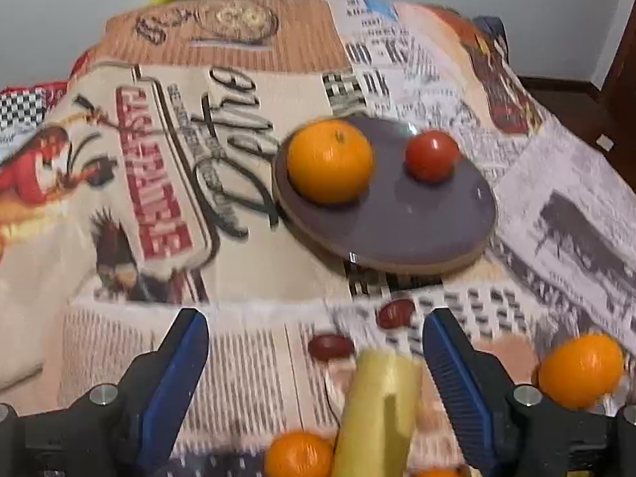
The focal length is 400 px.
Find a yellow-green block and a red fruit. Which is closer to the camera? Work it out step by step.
Yellow-green block: pixel (369, 450), depth ≈ 16.0 cm
Red fruit: pixel (432, 156), depth ≈ 33.3 cm
Depths: 16.0 < 33.3
Answer: yellow-green block
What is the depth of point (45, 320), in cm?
22.4
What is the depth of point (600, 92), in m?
1.78
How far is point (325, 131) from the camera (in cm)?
29.4
